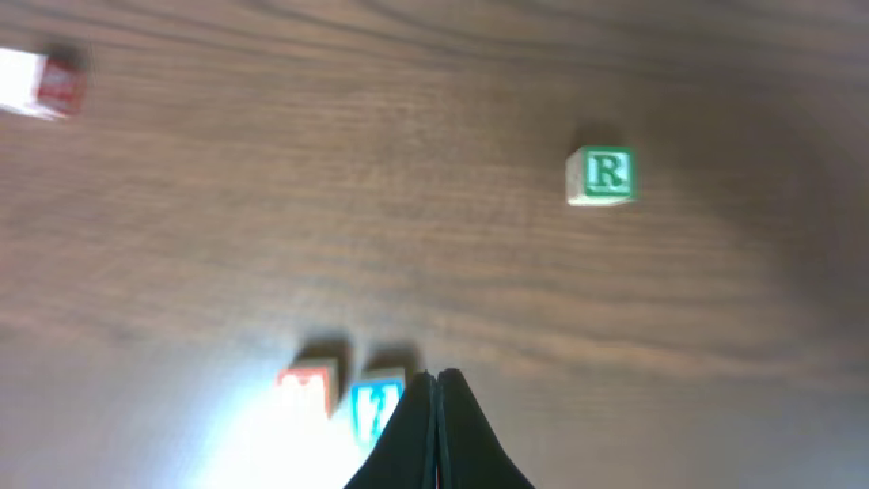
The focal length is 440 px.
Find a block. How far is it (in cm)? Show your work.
Position in the image: (602, 165)
Opposite edges: (566, 176), (636, 176)
Size in pixels = 636 - 566 = 70 px
Physical size ≈ 3.8 cm
Depth = focal length * physical size / size in pixels = 440 * 3.8 / 70 = 23.9 cm
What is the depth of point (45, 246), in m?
0.273
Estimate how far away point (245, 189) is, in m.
0.275
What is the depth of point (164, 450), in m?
0.267
